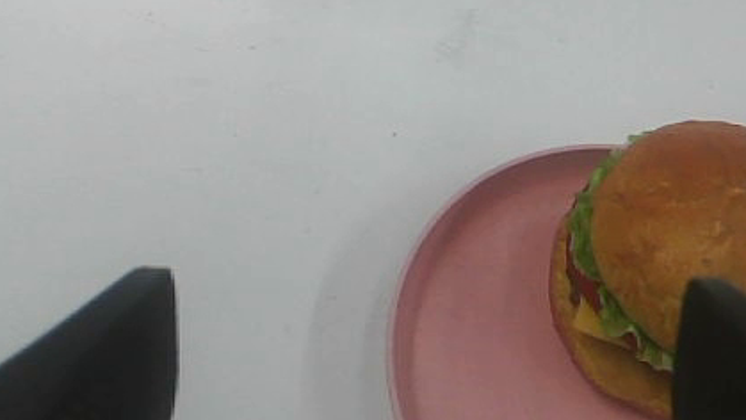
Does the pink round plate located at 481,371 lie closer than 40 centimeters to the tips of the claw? yes
